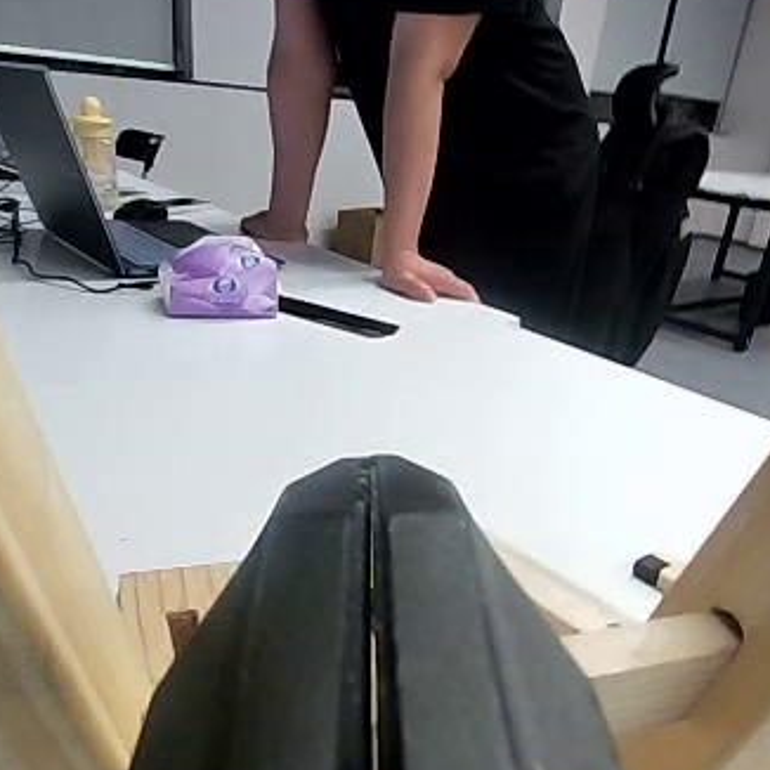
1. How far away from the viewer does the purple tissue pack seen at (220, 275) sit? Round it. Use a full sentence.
In camera coordinates, the purple tissue pack seen at (220, 275) has a depth of 76cm.
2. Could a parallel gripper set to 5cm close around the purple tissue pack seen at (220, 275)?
no
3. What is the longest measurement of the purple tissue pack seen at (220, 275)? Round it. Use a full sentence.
Tip to tip, the purple tissue pack seen at (220, 275) measures about 13cm.
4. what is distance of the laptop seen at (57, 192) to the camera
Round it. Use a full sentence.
Relative to the camera, the laptop seen at (57, 192) sits at a depth of 92cm.
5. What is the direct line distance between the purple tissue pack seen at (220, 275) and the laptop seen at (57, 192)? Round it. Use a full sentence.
The direct distance between the purple tissue pack seen at (220, 275) and the laptop seen at (57, 192) works out to 32cm.
